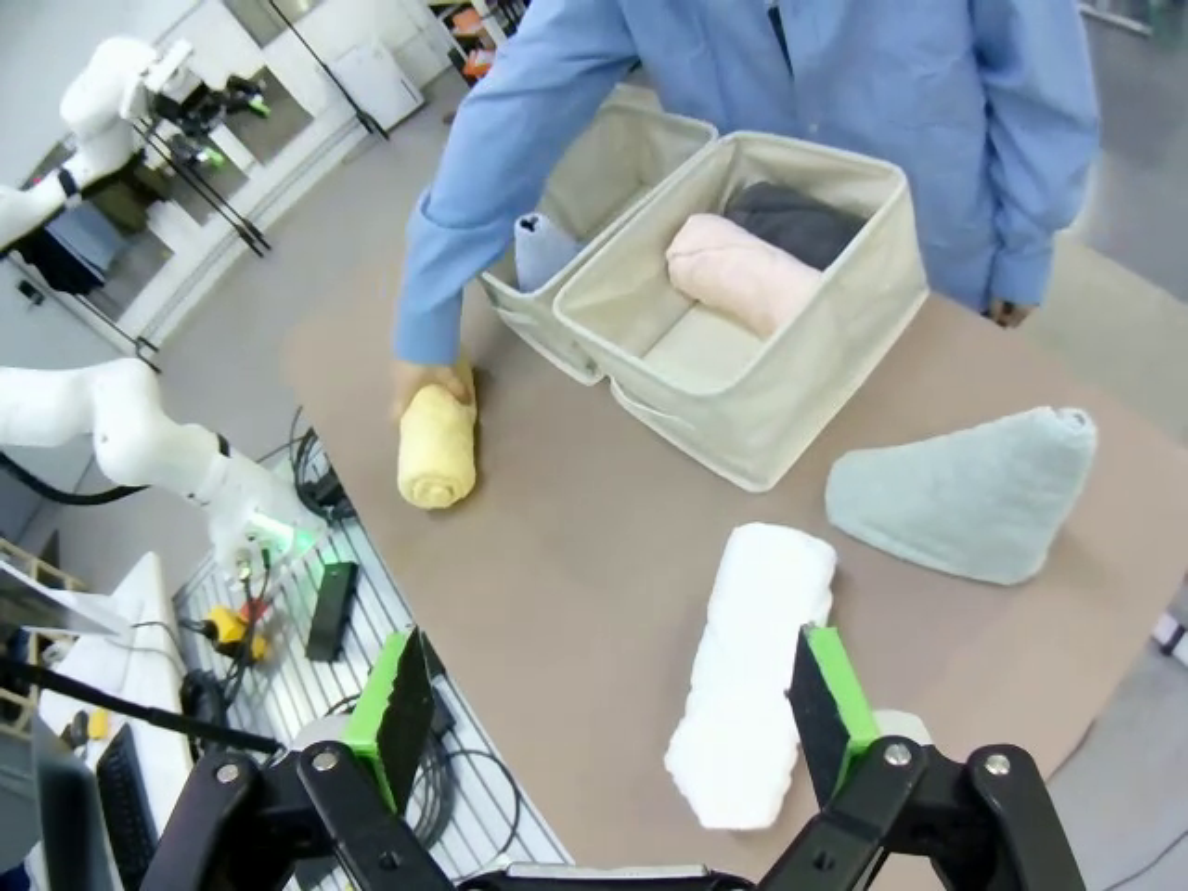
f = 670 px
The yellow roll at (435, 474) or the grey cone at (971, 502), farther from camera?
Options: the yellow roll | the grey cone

the yellow roll

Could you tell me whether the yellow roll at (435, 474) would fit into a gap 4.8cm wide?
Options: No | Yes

No

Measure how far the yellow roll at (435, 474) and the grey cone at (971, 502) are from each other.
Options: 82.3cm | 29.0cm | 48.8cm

48.8cm

